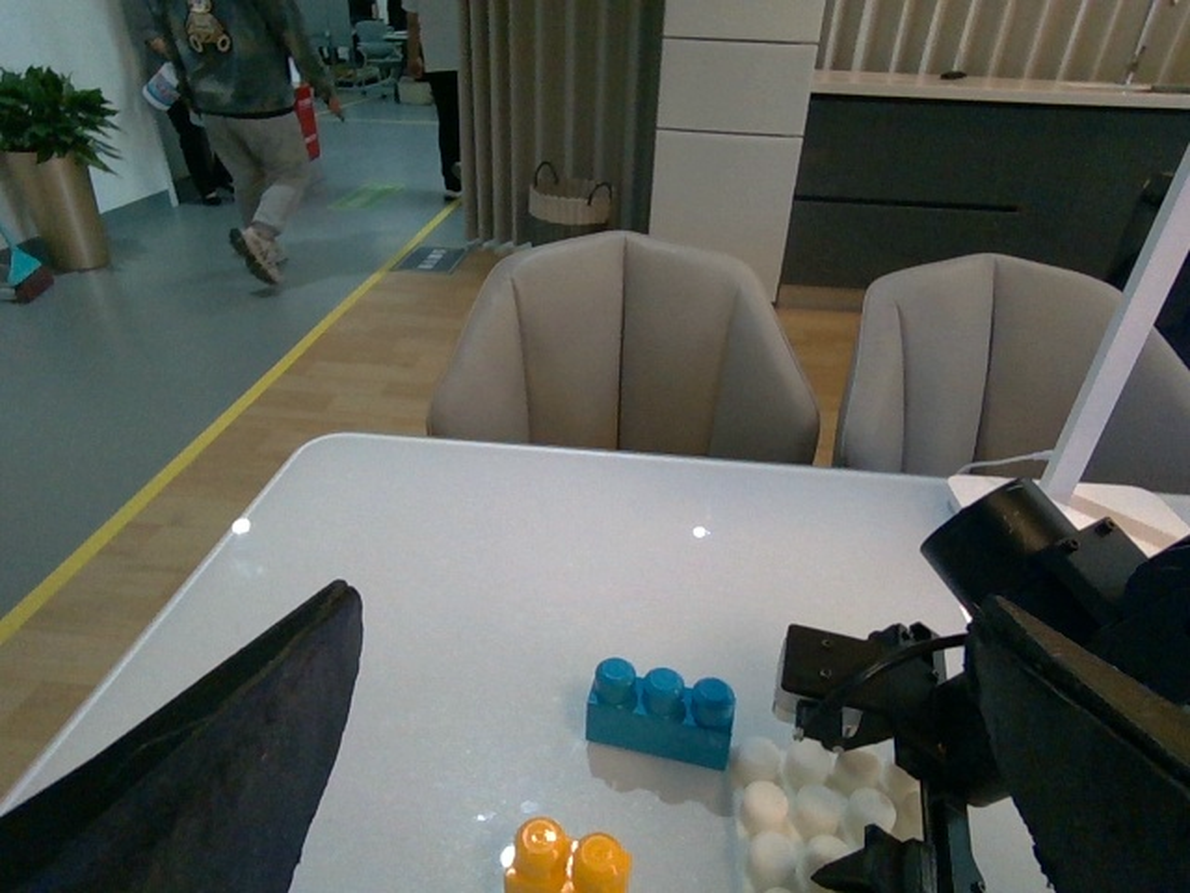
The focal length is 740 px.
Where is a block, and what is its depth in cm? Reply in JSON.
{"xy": [651, 715], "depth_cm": 47.1}
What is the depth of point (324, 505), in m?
0.750
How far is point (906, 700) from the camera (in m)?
0.353
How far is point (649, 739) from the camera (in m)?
0.483
